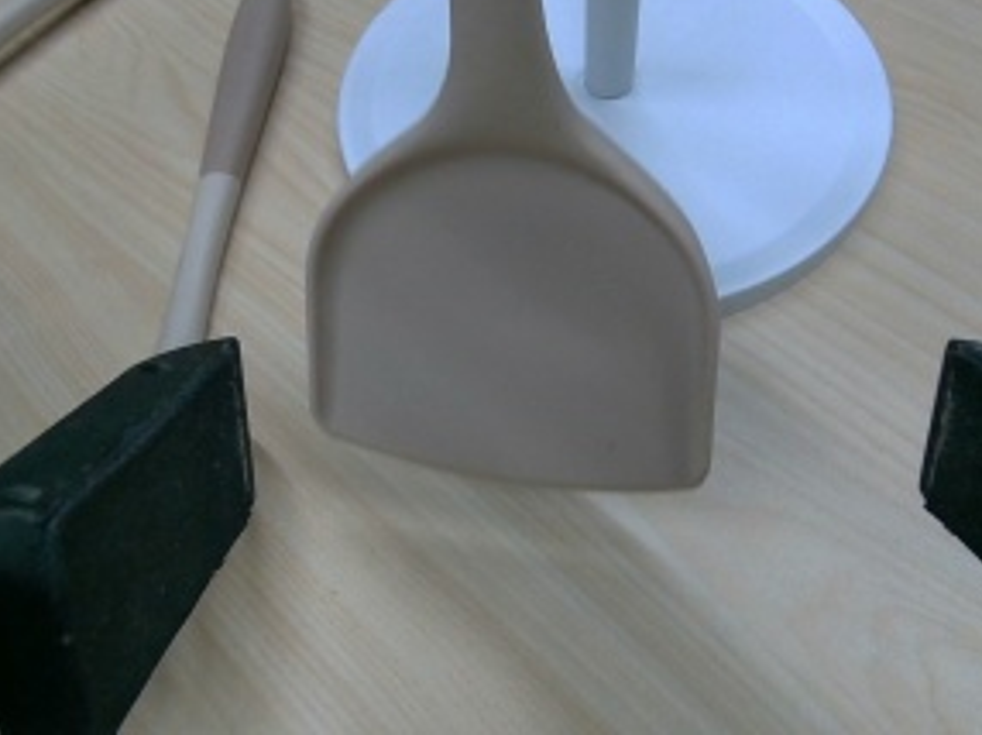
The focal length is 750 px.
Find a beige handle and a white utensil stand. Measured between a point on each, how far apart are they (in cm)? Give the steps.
Beige handle: pixel (255, 49), depth ≈ 30.3 cm
White utensil stand: pixel (743, 104), depth ≈ 27.7 cm
Offset across the image ≈ 19.3 cm
Depth offset = 30.3 - 27.7 = 2.6 cm
Straight-line distance = √(offset across the image² + depth offset²) = √(19.3² + 2.6²) = 19.5 cm
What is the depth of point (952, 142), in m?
0.277
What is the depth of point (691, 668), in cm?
19.2
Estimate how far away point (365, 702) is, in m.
0.192
